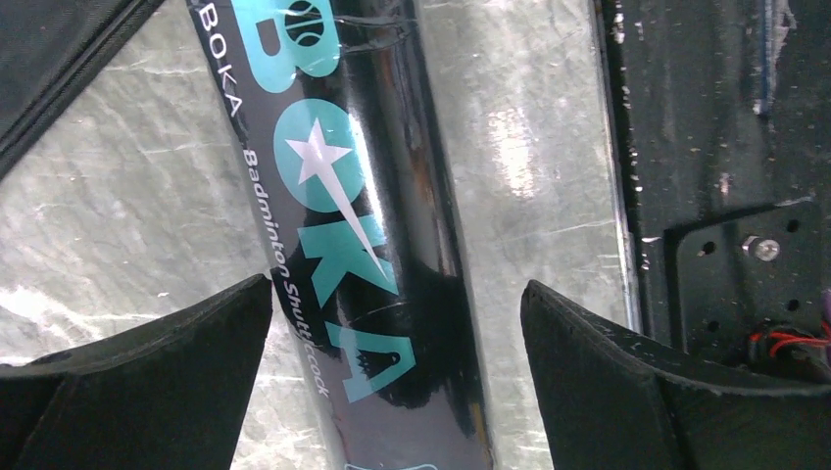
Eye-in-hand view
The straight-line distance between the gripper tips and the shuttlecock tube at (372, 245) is 42 millimetres.
